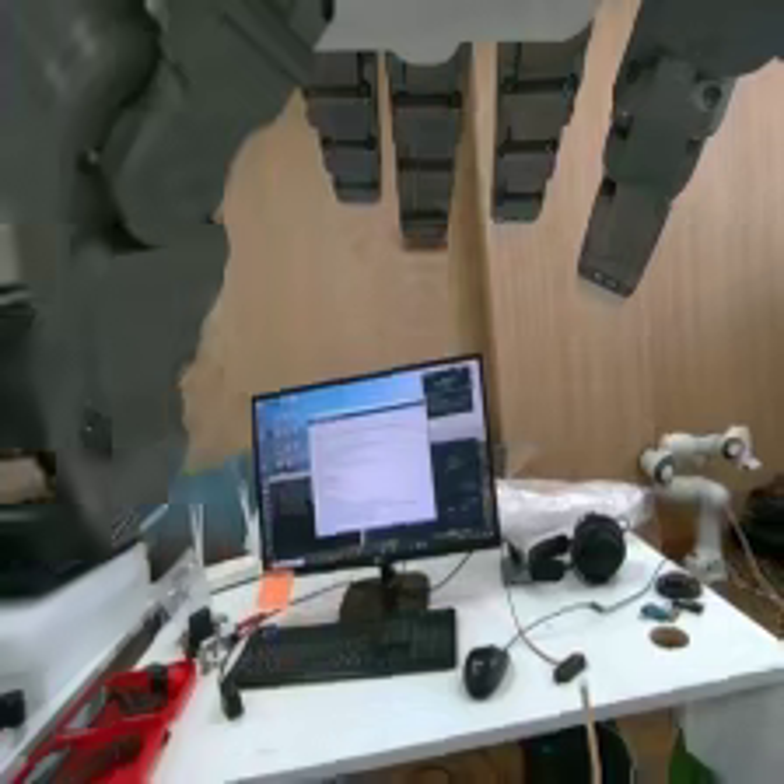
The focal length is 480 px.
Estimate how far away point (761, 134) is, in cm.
275.5
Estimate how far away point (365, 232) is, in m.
2.814
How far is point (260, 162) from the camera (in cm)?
280.0
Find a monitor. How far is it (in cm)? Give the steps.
Position in the image: (379, 470)
Edge pixels: (258, 478), (488, 455)
Size in the image = sqrt((488 - 258)^2 + (478 - 455)^2) = 231 px
True size ≈ 52.9 cm
Distance = focal length * true size / size in the image = 480 * 52.9 / 231 = 109.9 cm
